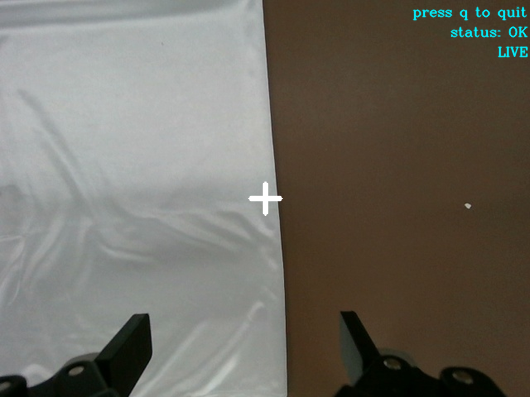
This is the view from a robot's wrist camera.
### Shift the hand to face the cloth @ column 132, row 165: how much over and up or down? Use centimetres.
19.2 to the left, 7.3 up

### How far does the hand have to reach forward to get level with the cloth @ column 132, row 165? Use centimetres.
34.1

